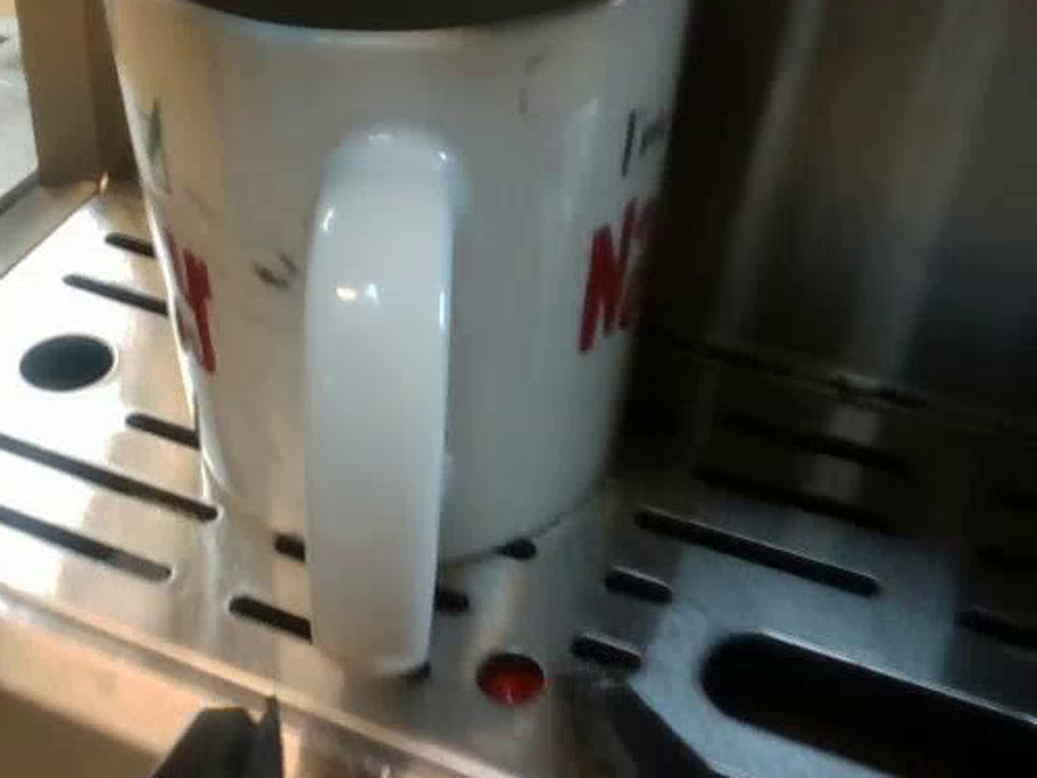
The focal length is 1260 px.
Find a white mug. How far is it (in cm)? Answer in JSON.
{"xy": [403, 218], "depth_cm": 15.9}
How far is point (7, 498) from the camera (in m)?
0.239
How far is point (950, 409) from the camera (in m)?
0.260
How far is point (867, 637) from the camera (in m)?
0.219
